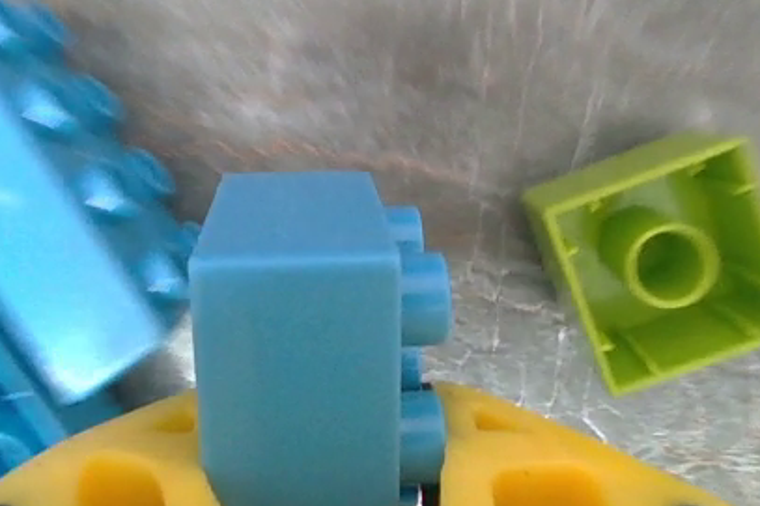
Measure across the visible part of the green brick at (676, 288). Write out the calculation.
Physical size ≈ 3.5 cm
Opposite edges: (629, 152), (703, 364)
Size in the image = sqrt((703 - 629)^2 + (364 - 152)^2) = 225 px
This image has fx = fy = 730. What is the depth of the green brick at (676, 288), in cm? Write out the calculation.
Depth = focal length * physical size / size in the image = 730 * 3.5 / 225 = 11.4 cm
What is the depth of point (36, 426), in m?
0.12
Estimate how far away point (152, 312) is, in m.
0.11
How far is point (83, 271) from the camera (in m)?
0.11
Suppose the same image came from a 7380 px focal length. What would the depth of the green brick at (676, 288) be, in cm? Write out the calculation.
Depth = focal length * physical size / size in the image = 7380 * 3.5 / 225 = 114.8 cm
